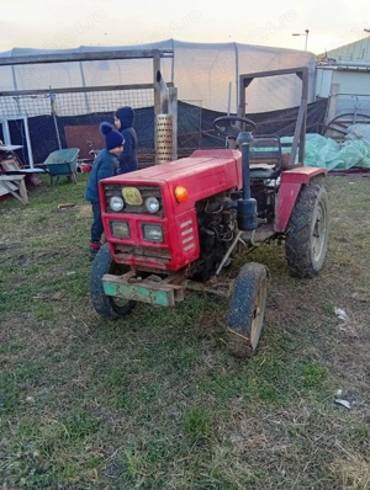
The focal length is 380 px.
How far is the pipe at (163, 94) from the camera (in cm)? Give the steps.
Edge pixels: (160, 70), (166, 114)
Actual size ≈ 29.4 cm
Size in the image = √((166 − 160)² + (114 − 70)²) = 44 px
Distance from the camera = focal length × actual size / size in the image = 380 × 29.4 / 44 = 253.9 cm
